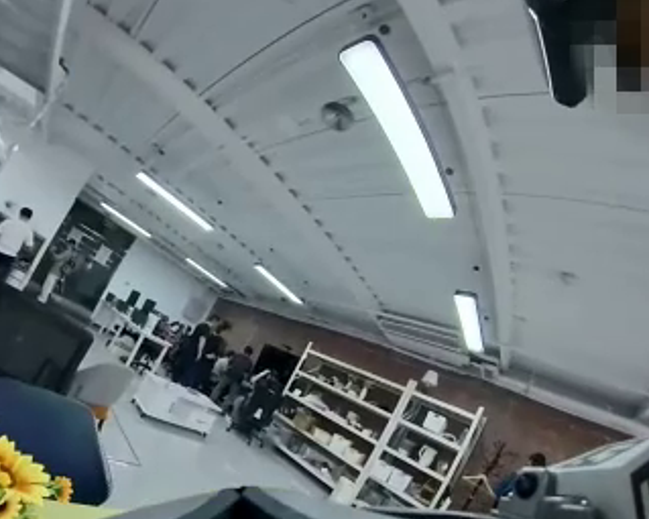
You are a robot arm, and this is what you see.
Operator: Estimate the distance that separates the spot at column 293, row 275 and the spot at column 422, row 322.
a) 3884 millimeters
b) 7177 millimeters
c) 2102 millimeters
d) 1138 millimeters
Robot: c
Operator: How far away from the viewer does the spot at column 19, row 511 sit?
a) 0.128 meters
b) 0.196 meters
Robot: a
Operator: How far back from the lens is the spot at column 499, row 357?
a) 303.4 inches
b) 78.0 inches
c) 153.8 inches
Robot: c
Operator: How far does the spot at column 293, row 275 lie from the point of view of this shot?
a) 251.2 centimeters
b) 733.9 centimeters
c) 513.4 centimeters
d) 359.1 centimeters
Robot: c
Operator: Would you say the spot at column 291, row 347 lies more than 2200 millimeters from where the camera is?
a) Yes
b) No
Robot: a
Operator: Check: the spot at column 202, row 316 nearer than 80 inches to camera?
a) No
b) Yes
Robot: a
